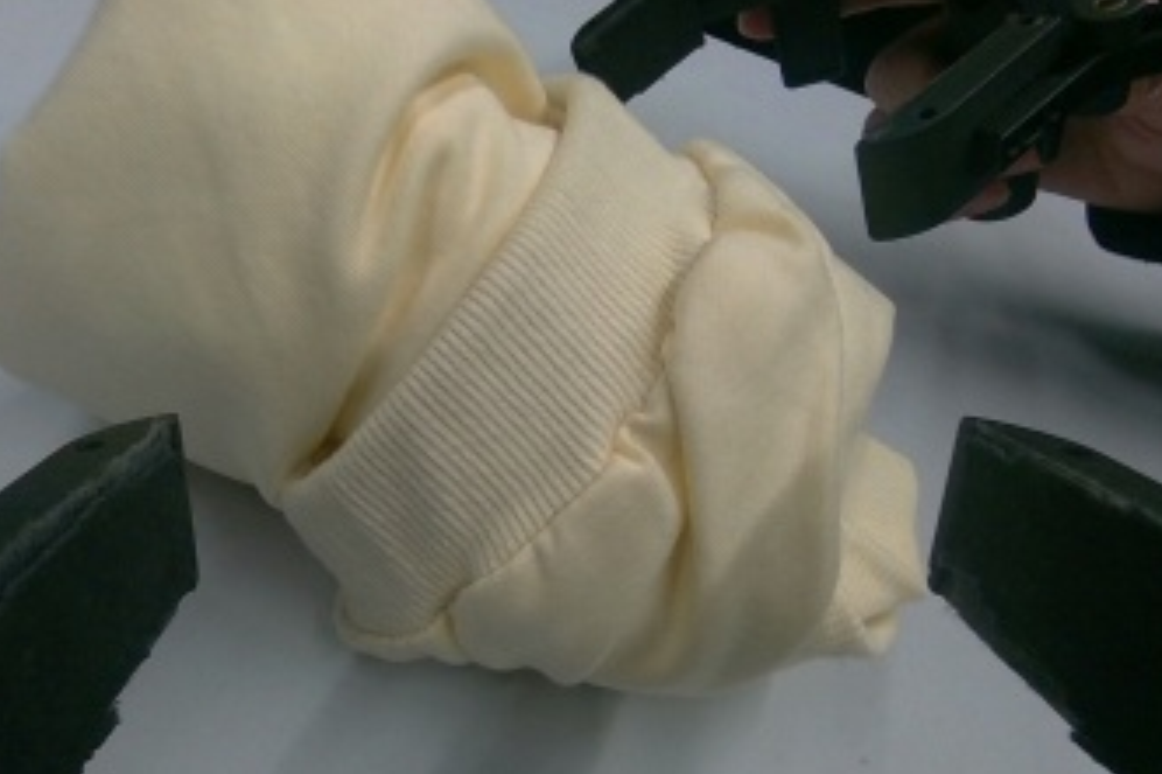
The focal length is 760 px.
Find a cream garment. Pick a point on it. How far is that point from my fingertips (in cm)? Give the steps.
Where the fingertips would meet: at (558, 443), depth ≈ 11.4 cm
Cream garment: at (495, 327), depth ≈ 10.3 cm
Ahead = object depth − fingertip depth = 10.3 − 11.4 = -1.1 cm
Right of the fingertips ≈ -0.9 cm
Down from the fingertips ≈ -1.6 cm
Straight-line distance = √(ahead² + right² + down²) = √((-1.1)² + (-0.9)² + (-1.6)²) = 2.1 cm
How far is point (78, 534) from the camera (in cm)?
6.6
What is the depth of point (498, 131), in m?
0.110
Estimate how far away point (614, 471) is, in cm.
10.6
